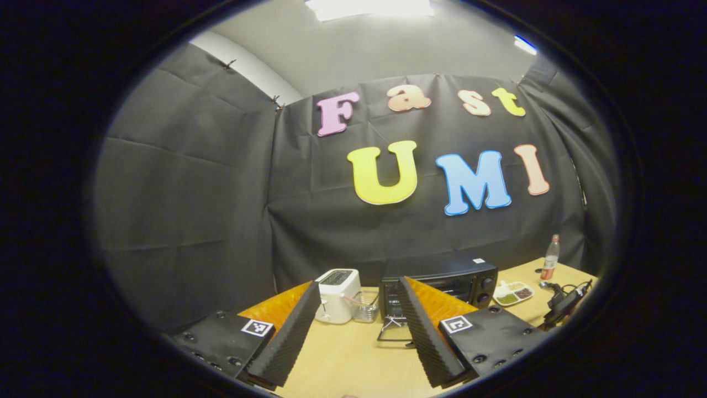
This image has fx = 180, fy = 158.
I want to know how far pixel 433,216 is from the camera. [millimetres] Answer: about 735mm
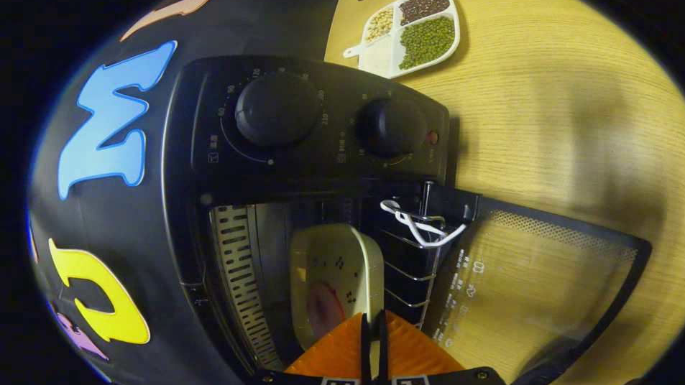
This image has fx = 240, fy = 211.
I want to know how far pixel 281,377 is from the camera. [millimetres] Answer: about 54mm
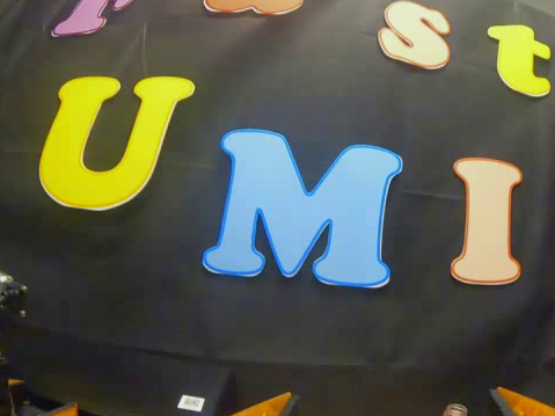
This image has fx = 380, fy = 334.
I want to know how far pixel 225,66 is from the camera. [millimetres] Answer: about 663mm
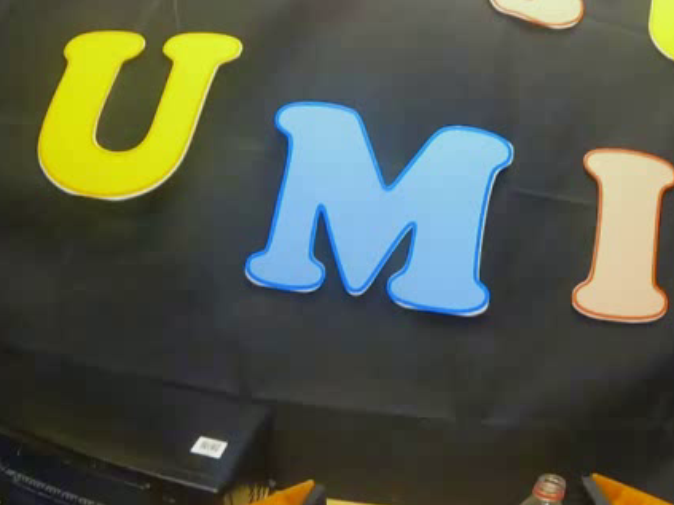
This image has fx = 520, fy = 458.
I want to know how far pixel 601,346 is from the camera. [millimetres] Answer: about 617mm
